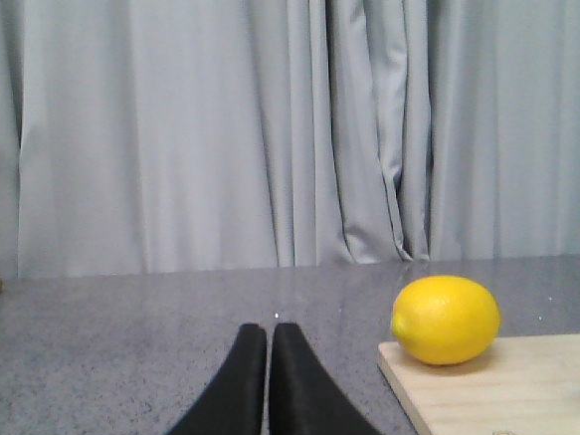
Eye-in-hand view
Prompt: Would the NumPy slice img[:, img.shape[1] // 2:] include the lemon?
[A] yes
[B] no
Response: [A]

Prompt: Could the gripper sweep through the whole right half of the photo and hit the lemon?
[A] no
[B] yes
Response: [B]

